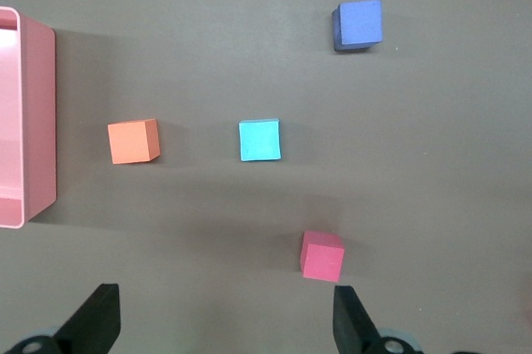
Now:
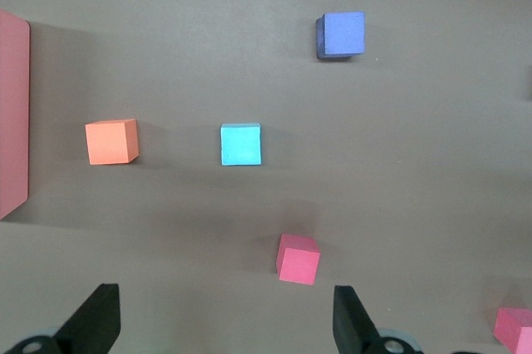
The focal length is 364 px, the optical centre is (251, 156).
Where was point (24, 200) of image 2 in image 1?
[53, 201]
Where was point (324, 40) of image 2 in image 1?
[340, 31]
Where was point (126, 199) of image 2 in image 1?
[149, 198]
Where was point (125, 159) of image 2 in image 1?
[147, 158]
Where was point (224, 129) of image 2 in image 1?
[242, 125]
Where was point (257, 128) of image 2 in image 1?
[275, 123]
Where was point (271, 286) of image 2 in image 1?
[295, 284]
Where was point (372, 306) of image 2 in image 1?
[401, 305]
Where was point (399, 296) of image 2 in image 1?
[430, 294]
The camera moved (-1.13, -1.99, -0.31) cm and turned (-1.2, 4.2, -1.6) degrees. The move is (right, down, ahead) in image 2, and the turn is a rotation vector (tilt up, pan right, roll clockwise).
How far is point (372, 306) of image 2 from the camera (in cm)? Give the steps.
Same point in image 1: (401, 305)
Lens distortion: small
Without the rotation = (401, 305) rotated by (1.2, -4.2, 1.6) degrees = (366, 296)
Disparity in y = 296 - 306 = -10 px
Pixels from centre = 296 - 156 = 140 px
Depth = (focal length * move down - pixels from centre * move ahead) / disparity = (364 * (-1.99) - 140 * (-0.31)) / (-10) = (-724.36 - (-43.4)) / (-10) = -680.96 / (-10) = 68.1 cm
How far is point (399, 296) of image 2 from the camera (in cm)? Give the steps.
Same point in image 1: (430, 294)
Lens distortion: small
Without the rotation = (430, 294) rotated by (1.2, -4.2, 1.6) degrees = (393, 286)
Disparity in y = 286 - 296 = -10 px
Pixels from centre = 286 - 156 = 130 px
Depth = (focal length * move down - pixels from centre * move ahead) / disparity = (364 * (-1.99) - 130 * (-0.31)) / (-10) = (-724.36 - (-40.3)) / (-10) = -684.06 / (-10) = 68.4 cm
